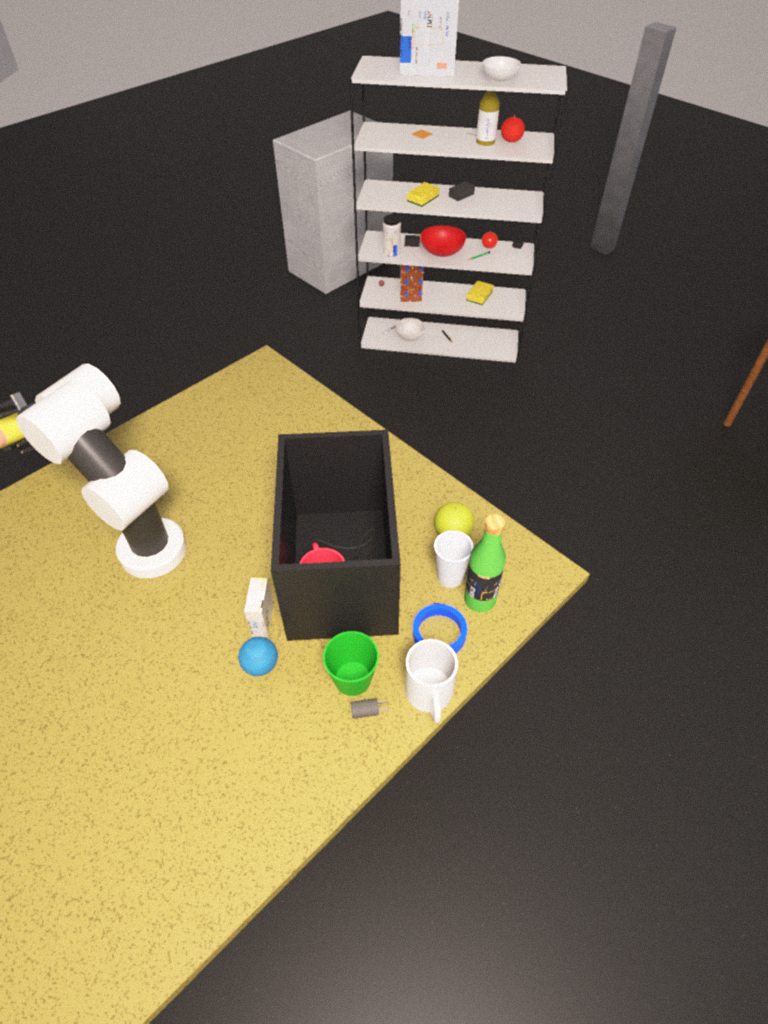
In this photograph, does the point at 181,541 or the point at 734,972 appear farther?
the point at 734,972

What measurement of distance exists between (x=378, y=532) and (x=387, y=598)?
261 mm

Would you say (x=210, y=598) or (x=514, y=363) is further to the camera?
(x=514, y=363)

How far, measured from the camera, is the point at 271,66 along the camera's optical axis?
4.977 meters

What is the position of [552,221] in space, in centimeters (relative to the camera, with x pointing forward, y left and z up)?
(353.0, -87.9, 151.6)

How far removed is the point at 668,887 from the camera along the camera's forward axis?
1574 mm

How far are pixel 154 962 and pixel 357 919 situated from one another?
2.465 feet

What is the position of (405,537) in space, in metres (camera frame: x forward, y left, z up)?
(1.352, -0.043, -0.051)

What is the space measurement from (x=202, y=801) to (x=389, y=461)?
24.46 inches

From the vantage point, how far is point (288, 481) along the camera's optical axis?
1.250 meters

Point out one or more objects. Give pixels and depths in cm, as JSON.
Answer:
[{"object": "cup", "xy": [454, 551], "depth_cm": 127.1}, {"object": "ball", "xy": [258, 656], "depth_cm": 111.9}]

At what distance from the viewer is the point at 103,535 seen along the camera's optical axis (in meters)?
1.357

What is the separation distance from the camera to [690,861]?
160.9cm

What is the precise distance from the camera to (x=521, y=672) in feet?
6.293

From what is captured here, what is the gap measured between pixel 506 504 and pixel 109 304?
2042mm

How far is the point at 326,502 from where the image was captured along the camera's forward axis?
136.3 cm

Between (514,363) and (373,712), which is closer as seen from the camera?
(373,712)

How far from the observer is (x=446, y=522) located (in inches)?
51.03
